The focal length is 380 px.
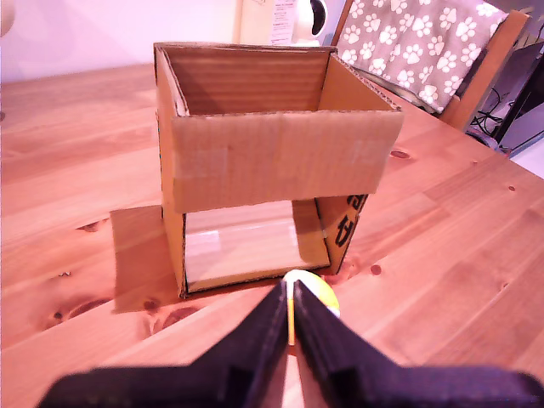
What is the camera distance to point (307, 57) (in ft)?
1.06

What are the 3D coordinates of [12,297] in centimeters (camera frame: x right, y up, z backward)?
(-20.6, -7.1, -30.3)

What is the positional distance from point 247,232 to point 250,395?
0.29 meters

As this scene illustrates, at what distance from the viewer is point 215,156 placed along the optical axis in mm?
236

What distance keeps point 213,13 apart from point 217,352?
0.70 meters

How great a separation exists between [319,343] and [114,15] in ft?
2.11

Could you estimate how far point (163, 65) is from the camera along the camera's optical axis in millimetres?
269

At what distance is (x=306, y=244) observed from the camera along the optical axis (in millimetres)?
364

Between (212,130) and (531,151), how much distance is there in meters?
1.44

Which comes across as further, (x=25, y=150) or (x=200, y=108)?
(x=25, y=150)

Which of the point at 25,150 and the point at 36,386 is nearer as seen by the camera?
the point at 36,386

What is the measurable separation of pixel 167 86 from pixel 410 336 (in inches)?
10.94

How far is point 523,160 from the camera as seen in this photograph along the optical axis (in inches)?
50.08

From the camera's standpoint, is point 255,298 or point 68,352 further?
point 255,298

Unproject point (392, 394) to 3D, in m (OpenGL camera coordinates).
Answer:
(0.017, -0.027, -0.055)

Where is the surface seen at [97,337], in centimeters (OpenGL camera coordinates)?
(-13.3, -9.8, -28.9)

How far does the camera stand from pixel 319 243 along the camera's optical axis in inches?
14.49

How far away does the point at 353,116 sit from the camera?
246 mm

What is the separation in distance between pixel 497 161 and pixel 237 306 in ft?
1.53

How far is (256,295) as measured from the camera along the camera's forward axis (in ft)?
1.11

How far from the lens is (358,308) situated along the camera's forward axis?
343mm

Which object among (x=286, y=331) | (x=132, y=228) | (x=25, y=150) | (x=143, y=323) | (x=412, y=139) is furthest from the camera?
(x=412, y=139)

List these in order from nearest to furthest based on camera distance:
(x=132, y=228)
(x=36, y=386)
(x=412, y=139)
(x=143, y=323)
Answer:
(x=36, y=386)
(x=143, y=323)
(x=132, y=228)
(x=412, y=139)
